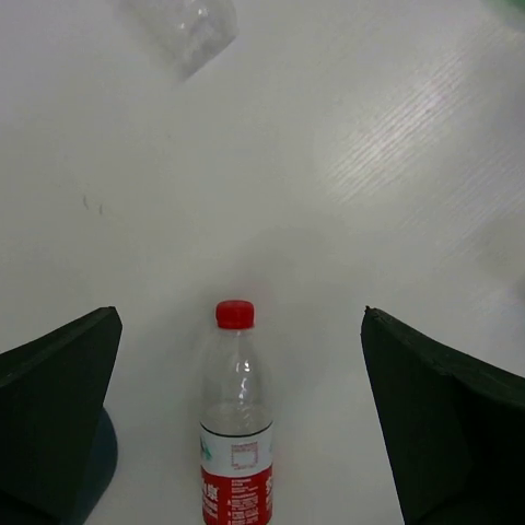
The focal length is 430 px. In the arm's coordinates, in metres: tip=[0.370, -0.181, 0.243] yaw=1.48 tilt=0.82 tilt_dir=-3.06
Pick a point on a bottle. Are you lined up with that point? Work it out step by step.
Bottle: pixel (235, 410)
Going straight down, the gripper lands at: (295, 267)
Gap right in the image ≈ -0.049 m
Gap up in the image ≈ -0.121 m
Image right, in the arm's axes = (cos(yaw), sin(yaw)) = (cos(1.48), sin(1.48)) = (0.091, 0.996)
Image up, in the arm's axes = (-sin(yaw), cos(yaw)) = (-0.996, 0.091)
Move = gap right × image right + gap up × image up = -0.049 × (0.091, 0.996) + (-0.121) × (-0.996, 0.091) = (0.116, -0.060) m
New position = tip + move = (0.370, -0.181) + (0.116, -0.060) = (0.486, -0.241) m
Distance to move = √(0.116² + (-0.060)²) = 0.131 m
Lined up (within 0.02 m)? 0.131 ≥ 0.02, so no
